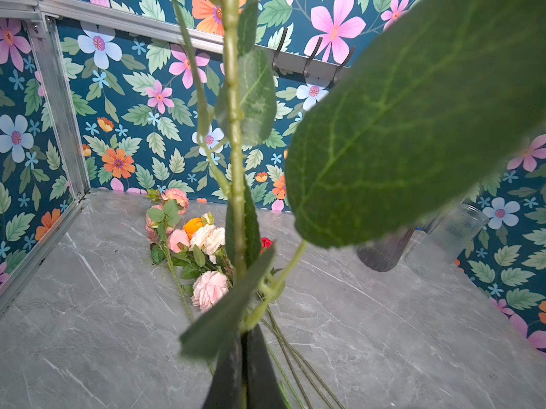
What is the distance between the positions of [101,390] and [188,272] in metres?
0.218

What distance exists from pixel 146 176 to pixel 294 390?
24.06 inches

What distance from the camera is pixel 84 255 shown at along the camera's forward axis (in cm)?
44.0

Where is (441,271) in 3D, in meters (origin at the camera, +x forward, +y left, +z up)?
(0.696, -0.464, -0.175)

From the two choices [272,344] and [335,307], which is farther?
[335,307]

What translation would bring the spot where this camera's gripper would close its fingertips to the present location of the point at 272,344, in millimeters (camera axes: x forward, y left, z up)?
(330, -9, -191)

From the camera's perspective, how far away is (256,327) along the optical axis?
8.8 centimetres

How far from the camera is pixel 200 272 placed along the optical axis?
48.1cm

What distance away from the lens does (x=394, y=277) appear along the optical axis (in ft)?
2.185

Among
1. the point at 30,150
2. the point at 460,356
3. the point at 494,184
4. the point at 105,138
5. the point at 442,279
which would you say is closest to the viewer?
the point at 30,150

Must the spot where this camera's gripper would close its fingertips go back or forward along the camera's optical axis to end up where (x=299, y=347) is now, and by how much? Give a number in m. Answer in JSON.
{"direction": "forward", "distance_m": 0.342}

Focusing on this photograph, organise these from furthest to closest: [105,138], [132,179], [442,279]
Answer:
1. [442,279]
2. [132,179]
3. [105,138]

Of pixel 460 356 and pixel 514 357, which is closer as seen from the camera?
pixel 460 356

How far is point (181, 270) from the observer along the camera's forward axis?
0.480m

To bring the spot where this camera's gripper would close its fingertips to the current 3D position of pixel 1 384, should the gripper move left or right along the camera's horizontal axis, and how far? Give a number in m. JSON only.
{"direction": "left", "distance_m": 0.357}

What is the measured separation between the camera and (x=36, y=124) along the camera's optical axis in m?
0.448

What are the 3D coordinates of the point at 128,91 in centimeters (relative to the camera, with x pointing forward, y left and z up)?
(51.9, 35.2, 25.7)

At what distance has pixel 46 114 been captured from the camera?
0.475 m

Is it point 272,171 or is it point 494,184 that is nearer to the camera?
point 272,171

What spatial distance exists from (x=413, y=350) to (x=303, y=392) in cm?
27.1

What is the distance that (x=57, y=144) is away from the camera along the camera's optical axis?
1.710 ft

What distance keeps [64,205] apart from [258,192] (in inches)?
21.88

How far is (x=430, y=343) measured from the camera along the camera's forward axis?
20.96 inches

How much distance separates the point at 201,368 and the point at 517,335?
757 millimetres

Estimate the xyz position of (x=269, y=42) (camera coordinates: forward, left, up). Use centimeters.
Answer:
(52.4, 1.1, 34.3)

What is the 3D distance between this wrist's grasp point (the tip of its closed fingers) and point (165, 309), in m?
0.393

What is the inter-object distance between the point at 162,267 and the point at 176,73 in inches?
16.68
